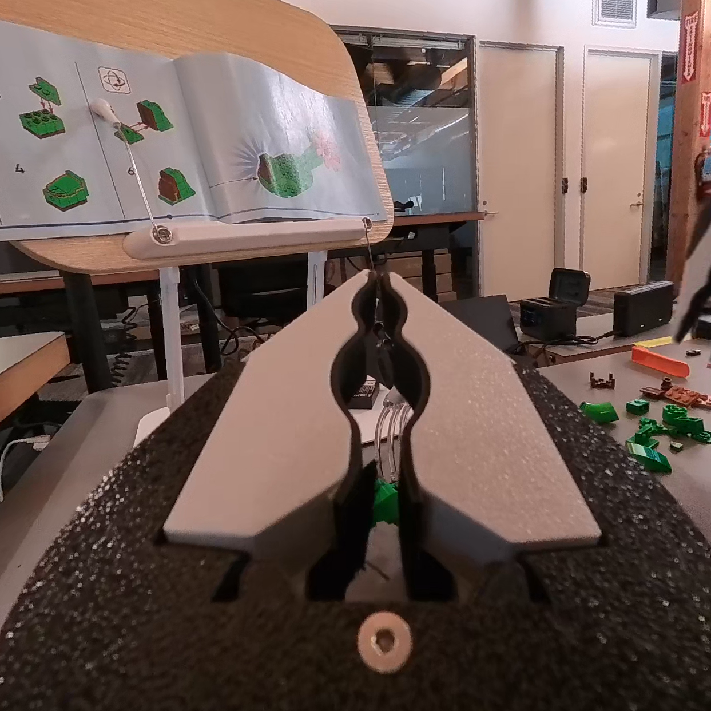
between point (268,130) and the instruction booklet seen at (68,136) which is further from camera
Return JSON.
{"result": "point (268,130)"}
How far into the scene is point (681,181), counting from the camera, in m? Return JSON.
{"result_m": 3.3}
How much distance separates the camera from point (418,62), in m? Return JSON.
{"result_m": 3.8}
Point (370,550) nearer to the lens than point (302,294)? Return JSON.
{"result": true}
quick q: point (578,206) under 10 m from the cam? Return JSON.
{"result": true}
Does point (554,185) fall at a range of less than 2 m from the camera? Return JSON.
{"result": false}
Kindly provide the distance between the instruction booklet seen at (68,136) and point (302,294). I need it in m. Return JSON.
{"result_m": 2.1}
